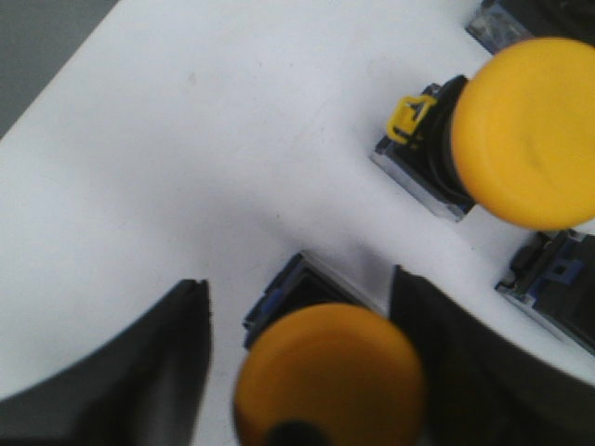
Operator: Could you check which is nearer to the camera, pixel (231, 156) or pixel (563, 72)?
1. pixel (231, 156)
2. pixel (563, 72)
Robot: 2
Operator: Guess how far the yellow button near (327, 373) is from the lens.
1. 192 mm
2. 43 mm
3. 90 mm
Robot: 3
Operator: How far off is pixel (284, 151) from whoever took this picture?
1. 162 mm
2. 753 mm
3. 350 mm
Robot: 1
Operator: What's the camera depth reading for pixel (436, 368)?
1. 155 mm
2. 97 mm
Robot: 2
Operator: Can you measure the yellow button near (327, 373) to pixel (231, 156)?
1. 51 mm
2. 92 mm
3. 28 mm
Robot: 2
